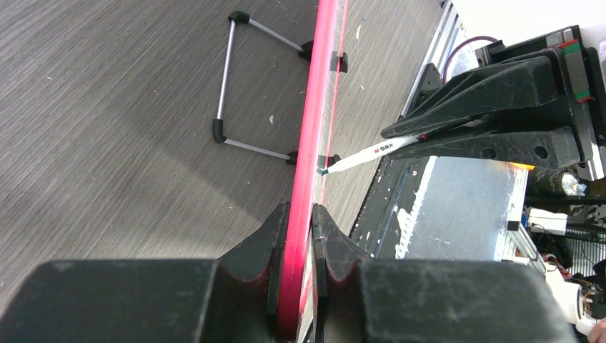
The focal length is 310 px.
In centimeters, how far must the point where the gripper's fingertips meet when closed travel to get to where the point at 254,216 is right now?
20.9

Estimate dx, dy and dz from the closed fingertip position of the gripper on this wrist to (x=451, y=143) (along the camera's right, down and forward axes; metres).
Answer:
(0.104, -0.038, 0.061)

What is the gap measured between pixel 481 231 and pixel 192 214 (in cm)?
66.7

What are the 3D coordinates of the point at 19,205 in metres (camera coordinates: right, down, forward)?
(-0.211, 0.024, 0.228)

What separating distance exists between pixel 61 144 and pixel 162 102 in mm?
90

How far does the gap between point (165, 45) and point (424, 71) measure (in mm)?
488

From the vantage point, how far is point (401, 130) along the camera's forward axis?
23.3cm

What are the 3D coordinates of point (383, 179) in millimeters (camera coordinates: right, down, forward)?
(130, 9, 499)

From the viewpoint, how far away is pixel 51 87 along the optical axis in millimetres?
244

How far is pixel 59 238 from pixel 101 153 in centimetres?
7.4

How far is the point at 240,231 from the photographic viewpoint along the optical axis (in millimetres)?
338

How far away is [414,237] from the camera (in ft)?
1.77

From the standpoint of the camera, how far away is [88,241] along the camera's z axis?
0.25 m

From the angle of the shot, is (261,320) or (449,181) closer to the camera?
(261,320)

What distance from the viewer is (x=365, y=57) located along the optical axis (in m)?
0.49

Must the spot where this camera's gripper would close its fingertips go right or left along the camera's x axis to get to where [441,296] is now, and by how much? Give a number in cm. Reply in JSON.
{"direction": "right", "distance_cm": 1.7}

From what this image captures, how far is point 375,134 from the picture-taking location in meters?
0.50

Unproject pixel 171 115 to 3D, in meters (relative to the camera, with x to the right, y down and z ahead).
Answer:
(-0.128, -0.057, 0.301)

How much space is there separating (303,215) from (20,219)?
25.2cm

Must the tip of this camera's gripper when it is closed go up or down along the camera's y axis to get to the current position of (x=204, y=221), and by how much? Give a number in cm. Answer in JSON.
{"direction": "down", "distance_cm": 3.1}

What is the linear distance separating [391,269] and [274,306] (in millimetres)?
58

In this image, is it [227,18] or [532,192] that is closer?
[227,18]

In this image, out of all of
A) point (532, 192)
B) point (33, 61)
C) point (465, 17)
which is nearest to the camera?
point (33, 61)

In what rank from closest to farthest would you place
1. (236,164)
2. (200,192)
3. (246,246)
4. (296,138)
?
(246,246) < (200,192) < (236,164) < (296,138)

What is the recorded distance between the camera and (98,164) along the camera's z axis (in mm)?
260

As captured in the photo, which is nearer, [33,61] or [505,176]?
[33,61]

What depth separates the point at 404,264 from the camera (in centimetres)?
3.4
